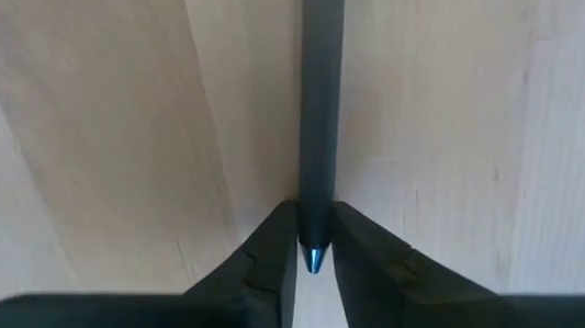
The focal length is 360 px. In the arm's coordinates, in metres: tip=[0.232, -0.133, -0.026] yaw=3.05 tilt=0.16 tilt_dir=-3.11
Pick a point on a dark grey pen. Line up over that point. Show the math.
Dark grey pen: at (321, 92)
Going straight down, the gripper lands at: (310, 220)
Offset right in the image ~ -0.002 m
Offset up in the image ~ 0.041 m
Image right, in the arm's axes = (cos(yaw), sin(yaw)) = (cos(3.05), sin(3.05)) = (-0.996, 0.091)
Image up, in the arm's axes = (-sin(yaw), cos(yaw)) = (-0.091, -0.996)
Move = offset right * image right + offset up * image up = -0.002 * (-0.996, 0.091) + 0.041 * (-0.091, -0.996) = (-0.002, -0.041) m
Target = tip + move = (0.232, -0.133) + (-0.002, -0.041) = (0.230, -0.174) m
Length of the move = sqrt((-0.002)**2 + (-0.041)**2) = 0.041 m
Lined up before moving (within 0.02 m)? 0.041 >= 0.02, so no
